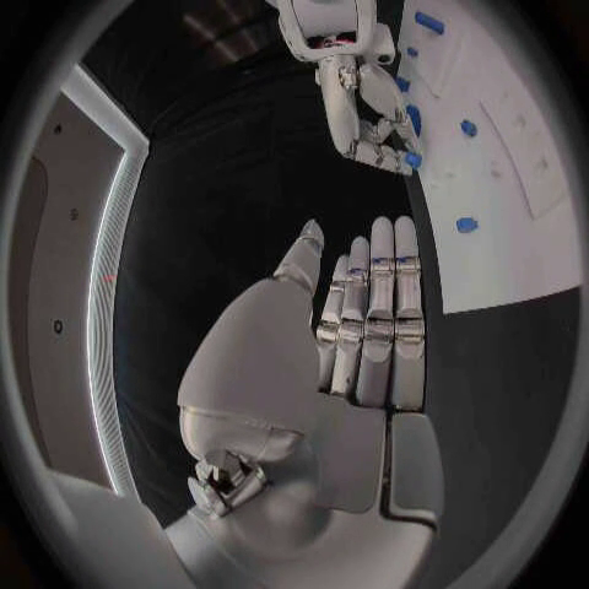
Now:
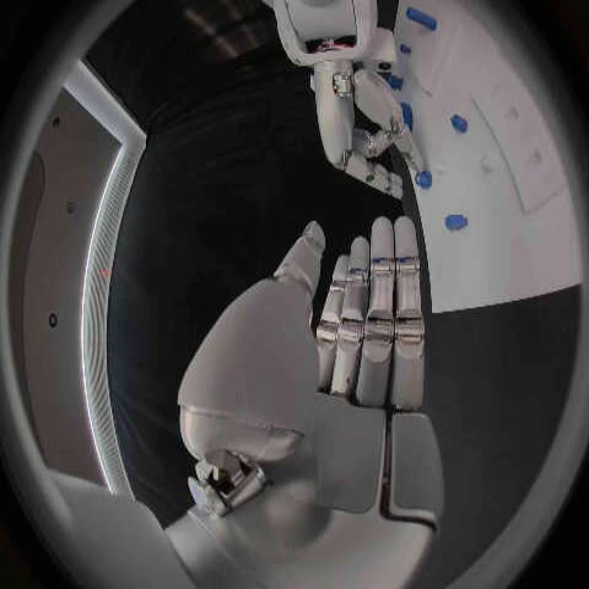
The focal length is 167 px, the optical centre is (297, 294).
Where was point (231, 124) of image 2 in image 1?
[234, 128]
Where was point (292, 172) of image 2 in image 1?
[297, 174]
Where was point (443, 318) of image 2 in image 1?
[458, 318]
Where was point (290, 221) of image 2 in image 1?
[296, 223]
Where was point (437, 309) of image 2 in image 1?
[448, 309]
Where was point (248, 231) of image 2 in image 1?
[254, 234]
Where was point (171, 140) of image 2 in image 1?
[174, 145]
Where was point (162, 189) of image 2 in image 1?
[166, 194]
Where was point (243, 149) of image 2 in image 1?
[247, 152]
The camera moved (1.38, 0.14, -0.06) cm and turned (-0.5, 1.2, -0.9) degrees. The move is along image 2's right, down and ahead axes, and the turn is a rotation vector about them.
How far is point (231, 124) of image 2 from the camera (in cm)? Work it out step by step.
Match in image 1: (234, 128)
Lens distortion: too large to triangulate
Depth by eye ≈ 80.7 cm
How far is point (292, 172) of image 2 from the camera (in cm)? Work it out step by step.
Match in image 1: (297, 174)
Lens distortion: too large to triangulate
Depth by eye ≈ 68.1 cm
